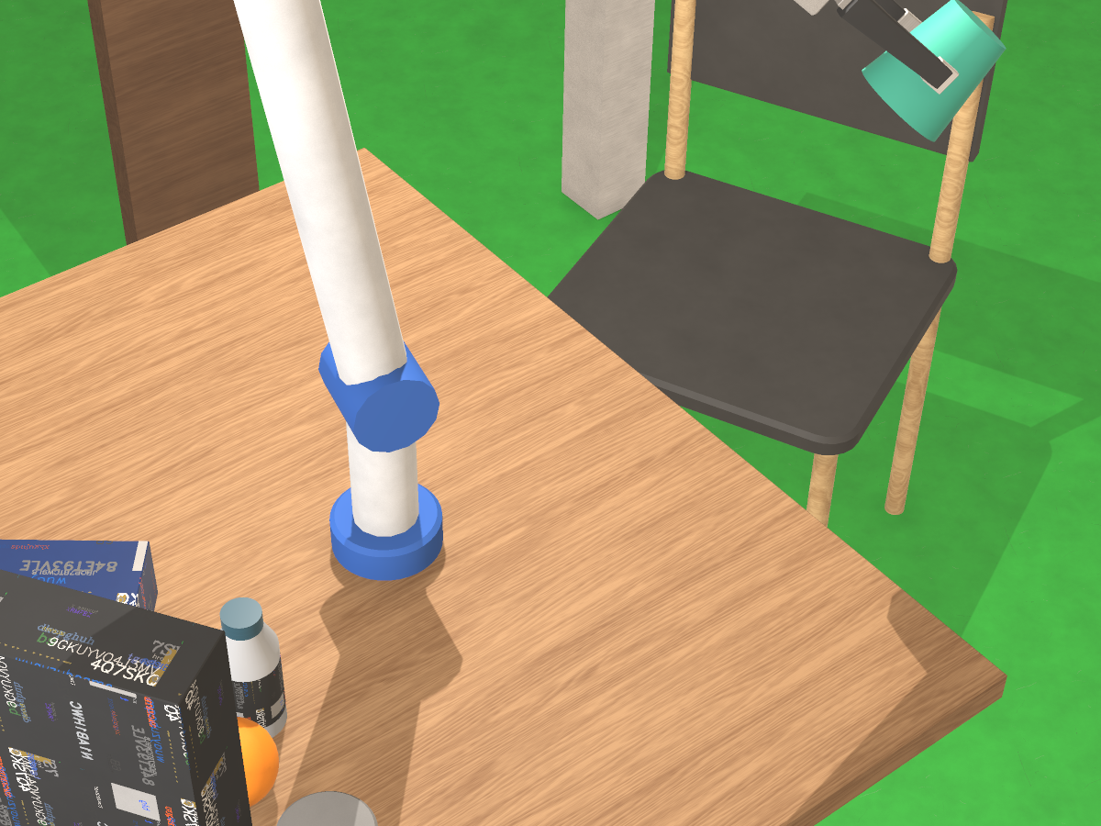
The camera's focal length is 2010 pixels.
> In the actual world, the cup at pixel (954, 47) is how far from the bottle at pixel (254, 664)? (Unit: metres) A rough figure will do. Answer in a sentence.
The estimated distance from the bottle at pixel (254, 664) to the cup at pixel (954, 47) is 0.7m.
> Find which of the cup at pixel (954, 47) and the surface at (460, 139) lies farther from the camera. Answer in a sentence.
Between the cup at pixel (954, 47) and the surface at (460, 139), the one lying at greater depth is the surface at (460, 139).
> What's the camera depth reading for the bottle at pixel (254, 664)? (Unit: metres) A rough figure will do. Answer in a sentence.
The bottle at pixel (254, 664) sits 1.4m from the camera.
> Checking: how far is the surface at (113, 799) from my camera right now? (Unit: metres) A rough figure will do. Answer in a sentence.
Along the camera's viewing axis, the surface at (113, 799) is 1.2m out.
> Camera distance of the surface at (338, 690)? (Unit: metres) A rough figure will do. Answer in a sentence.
As far as I can tell, the surface at (338, 690) is 1.5m from the camera.
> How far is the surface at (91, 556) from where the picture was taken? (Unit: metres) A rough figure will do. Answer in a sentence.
Relative to the camera, the surface at (91, 556) sits at a depth of 1.6m.
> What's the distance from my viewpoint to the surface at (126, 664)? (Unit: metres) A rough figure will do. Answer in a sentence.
The camera sees the surface at (126, 664) at a depth of 1.2m.
